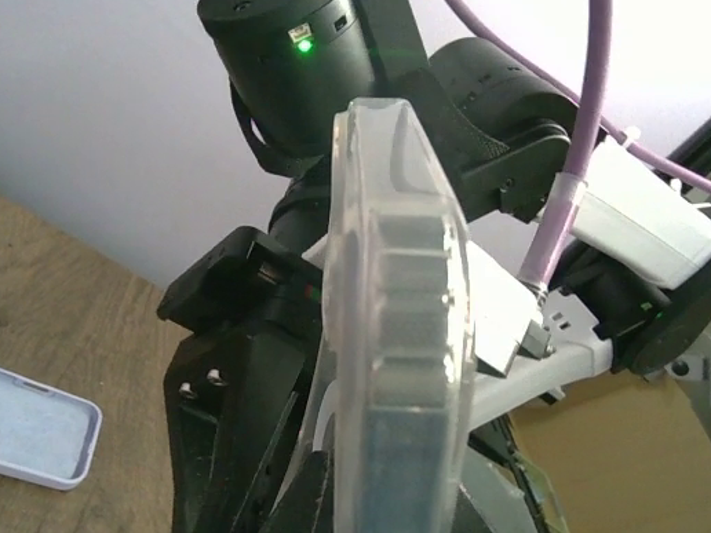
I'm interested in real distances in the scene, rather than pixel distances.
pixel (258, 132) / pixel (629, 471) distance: 317.7 centimeters
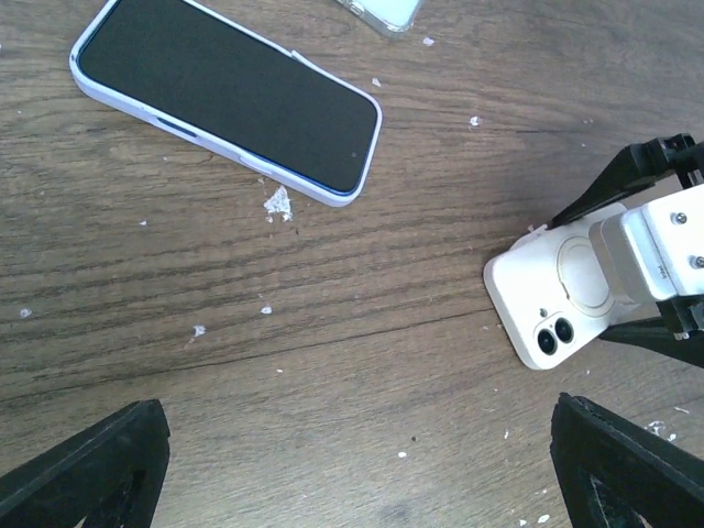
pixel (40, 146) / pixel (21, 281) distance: 6.3 centimeters
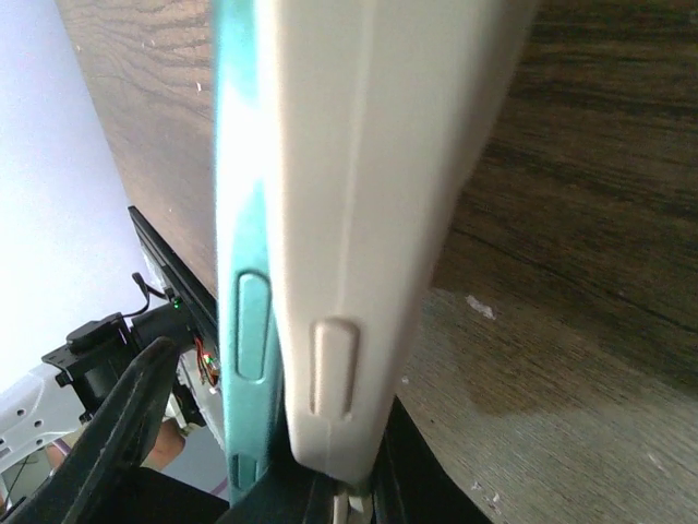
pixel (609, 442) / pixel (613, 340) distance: 2.8 centimeters
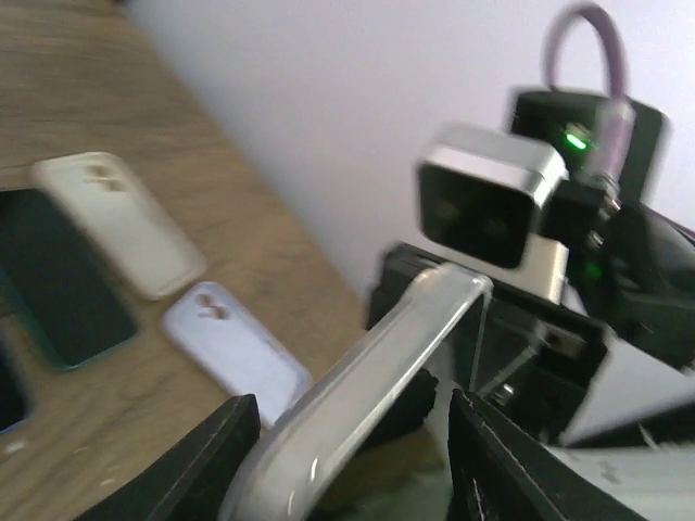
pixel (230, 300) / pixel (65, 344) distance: 16.4 centimeters
